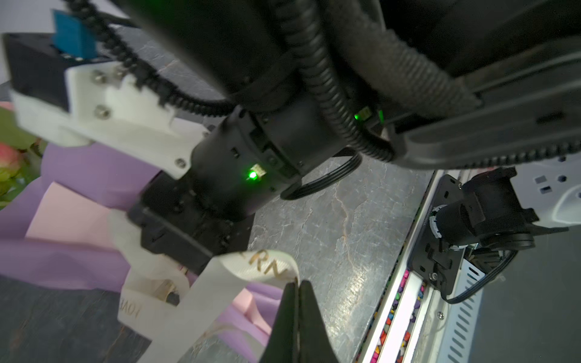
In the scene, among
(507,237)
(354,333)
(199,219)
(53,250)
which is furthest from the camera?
(354,333)

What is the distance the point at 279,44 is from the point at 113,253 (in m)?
0.28

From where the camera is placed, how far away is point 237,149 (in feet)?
0.35

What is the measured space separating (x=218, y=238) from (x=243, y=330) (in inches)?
5.26

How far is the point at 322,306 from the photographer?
11.24 inches

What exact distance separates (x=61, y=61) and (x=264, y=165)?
0.341ft

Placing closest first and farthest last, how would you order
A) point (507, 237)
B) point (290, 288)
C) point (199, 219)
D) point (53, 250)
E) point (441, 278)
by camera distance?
1. point (290, 288)
2. point (199, 219)
3. point (53, 250)
4. point (507, 237)
5. point (441, 278)

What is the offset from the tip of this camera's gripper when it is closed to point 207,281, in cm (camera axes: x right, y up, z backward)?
(-4.5, 0.0, -1.3)

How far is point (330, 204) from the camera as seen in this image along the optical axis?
34.6 cm

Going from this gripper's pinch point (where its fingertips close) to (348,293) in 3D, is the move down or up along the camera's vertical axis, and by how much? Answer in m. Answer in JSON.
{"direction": "down", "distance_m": 0.105}

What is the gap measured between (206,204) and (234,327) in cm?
14.7

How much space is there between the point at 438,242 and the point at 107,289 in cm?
46.5

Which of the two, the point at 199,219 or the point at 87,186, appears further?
the point at 87,186

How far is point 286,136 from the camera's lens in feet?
0.32

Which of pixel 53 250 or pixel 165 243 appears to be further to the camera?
pixel 53 250

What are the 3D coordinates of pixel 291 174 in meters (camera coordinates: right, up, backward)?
(-0.002, 0.002, -0.113)

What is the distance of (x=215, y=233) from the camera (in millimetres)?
118

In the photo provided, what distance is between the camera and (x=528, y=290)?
12.99 inches

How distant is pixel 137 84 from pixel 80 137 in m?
0.04

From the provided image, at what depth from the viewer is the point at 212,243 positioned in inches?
4.41

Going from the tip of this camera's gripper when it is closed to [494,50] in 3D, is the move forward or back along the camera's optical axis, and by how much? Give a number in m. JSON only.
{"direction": "back", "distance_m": 0.039}

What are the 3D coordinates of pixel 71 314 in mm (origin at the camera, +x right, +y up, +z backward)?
(-271, -154, -248)

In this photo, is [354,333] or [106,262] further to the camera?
[354,333]

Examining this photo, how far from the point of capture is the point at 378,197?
0.36 meters

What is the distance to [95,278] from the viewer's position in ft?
0.75

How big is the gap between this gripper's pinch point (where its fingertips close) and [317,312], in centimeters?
2.3

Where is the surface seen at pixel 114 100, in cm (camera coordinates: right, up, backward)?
(-10.0, 4.0, -11.3)
